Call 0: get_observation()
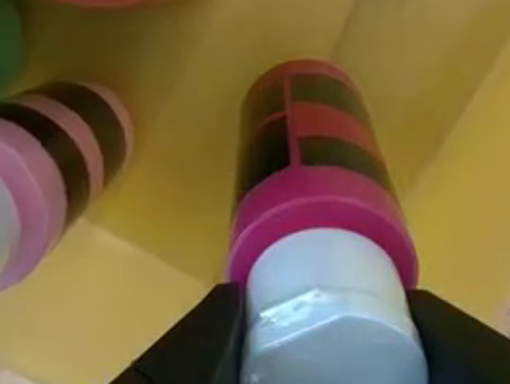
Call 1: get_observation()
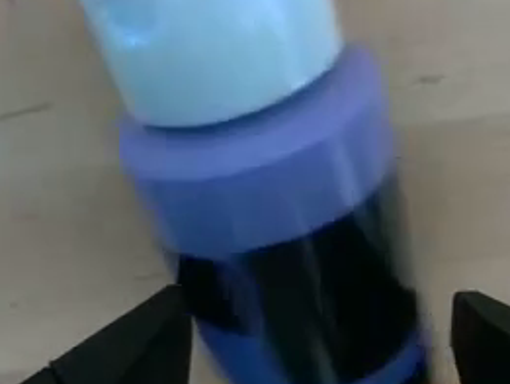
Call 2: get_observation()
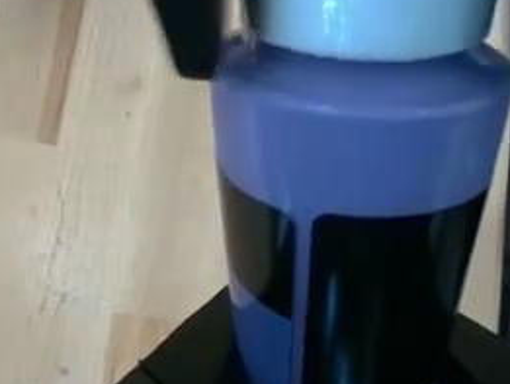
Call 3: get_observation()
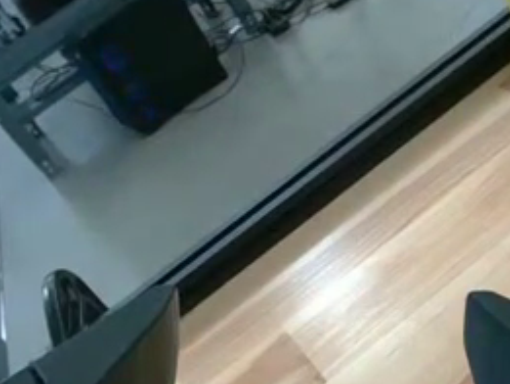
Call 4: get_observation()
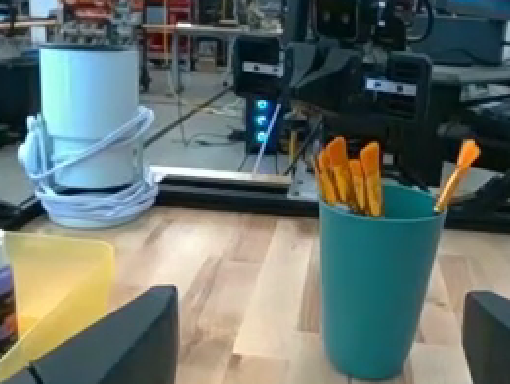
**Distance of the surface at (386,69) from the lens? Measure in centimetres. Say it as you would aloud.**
Fifty-one centimetres

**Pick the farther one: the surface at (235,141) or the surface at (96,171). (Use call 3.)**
The surface at (96,171)

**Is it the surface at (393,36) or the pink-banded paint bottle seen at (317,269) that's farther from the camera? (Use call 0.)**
The surface at (393,36)

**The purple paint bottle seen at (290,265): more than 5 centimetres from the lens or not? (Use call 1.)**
Yes

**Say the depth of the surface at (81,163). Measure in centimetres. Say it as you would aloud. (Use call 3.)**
Two hundred ninety-five centimetres

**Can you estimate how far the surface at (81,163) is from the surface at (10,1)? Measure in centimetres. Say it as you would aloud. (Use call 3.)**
Seventy-five centimetres

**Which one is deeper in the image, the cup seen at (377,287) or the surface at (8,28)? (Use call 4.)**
The surface at (8,28)

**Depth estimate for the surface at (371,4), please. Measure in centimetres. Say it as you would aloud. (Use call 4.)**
Fifty-two centimetres

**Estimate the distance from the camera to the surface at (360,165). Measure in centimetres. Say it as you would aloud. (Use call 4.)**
Forty-one centimetres

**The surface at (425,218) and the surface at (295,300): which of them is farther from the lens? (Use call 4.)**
The surface at (295,300)

